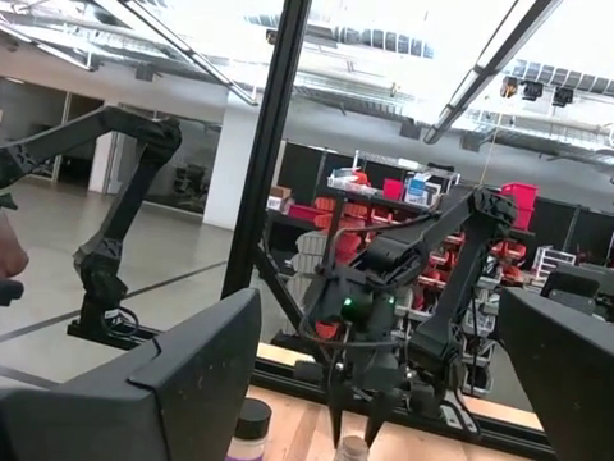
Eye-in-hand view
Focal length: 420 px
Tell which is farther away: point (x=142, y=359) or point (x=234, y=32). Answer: Point (x=234, y=32) lies farther out.
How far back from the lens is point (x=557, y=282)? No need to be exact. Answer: Around 2.0 metres.
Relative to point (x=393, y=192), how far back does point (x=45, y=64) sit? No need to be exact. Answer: Just about 2.8 metres.
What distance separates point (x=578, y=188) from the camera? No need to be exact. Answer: Somewhere near 4.6 metres.
